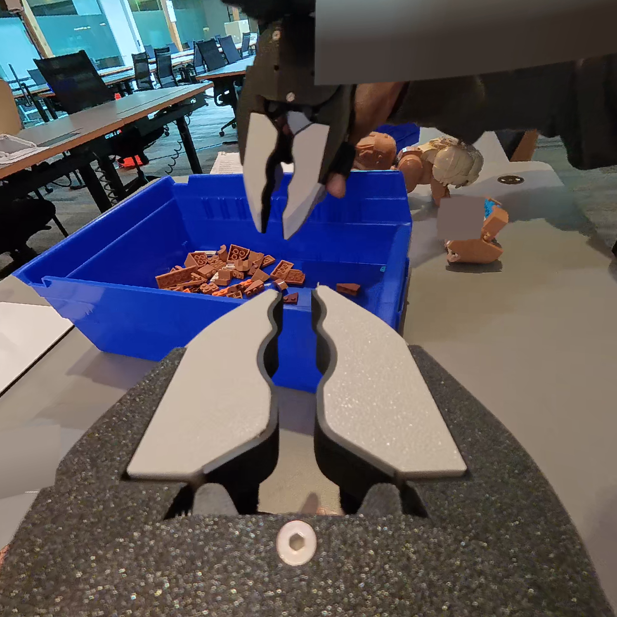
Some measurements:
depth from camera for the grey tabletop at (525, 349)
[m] Around 0.275 m
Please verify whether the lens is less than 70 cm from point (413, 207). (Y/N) Y
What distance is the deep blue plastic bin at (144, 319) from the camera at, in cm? Around 25.2 cm
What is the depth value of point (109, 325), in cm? Around 27.7 cm
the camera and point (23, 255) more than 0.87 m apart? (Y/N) Y
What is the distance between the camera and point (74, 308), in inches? Around 10.7 in
